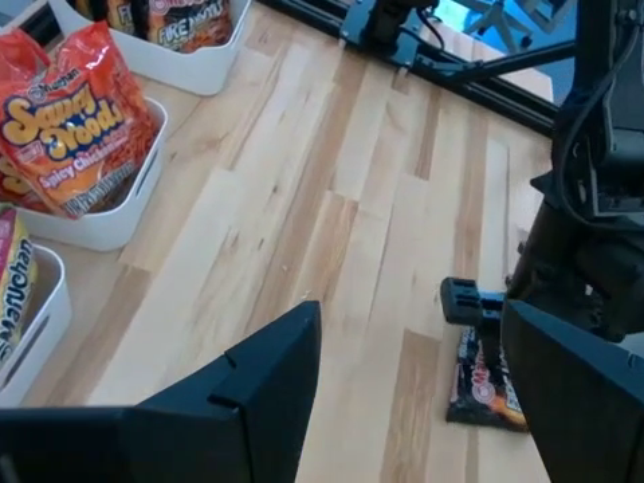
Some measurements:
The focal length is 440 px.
How much should the hand move in the plane perpendicular to the gripper's axis to point right at the orange packet at (x=67, y=122)?
Left: 24.4 centimetres, then up: 3.2 centimetres
With 20 centimetres more along my pointing direction, would I still be short of the orange packet at (x=67, y=122)? True or false?
True
